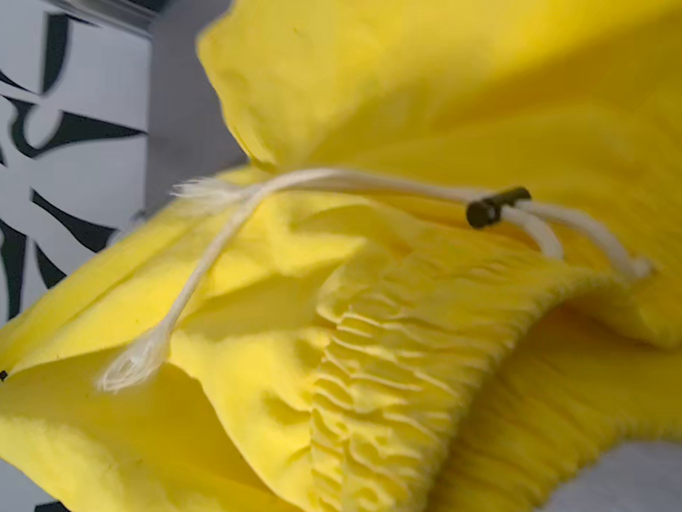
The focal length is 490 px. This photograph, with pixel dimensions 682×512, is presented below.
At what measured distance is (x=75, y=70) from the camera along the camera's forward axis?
74.1 cm

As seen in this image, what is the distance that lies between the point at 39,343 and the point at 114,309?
0.395 ft

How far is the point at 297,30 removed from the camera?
0.411m

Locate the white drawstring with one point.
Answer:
(369, 183)

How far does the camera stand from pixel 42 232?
70.8 centimetres

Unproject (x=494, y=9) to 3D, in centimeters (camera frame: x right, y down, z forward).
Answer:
(8.1, -12.0, 25.3)

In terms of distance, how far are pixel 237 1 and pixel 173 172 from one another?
22.0cm

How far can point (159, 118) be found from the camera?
0.688m

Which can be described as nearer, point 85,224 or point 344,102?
point 344,102

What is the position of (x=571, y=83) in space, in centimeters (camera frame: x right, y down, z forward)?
(10.2, -7.1, 20.8)

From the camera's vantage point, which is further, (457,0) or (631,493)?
(457,0)

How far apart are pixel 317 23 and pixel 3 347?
0.360 meters

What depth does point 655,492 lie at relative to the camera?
7.05 inches

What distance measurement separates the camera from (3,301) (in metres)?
0.679

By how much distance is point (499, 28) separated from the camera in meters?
0.248

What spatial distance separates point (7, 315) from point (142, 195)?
8.97 inches

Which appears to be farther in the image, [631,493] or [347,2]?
[347,2]

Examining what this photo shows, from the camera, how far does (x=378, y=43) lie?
0.324m
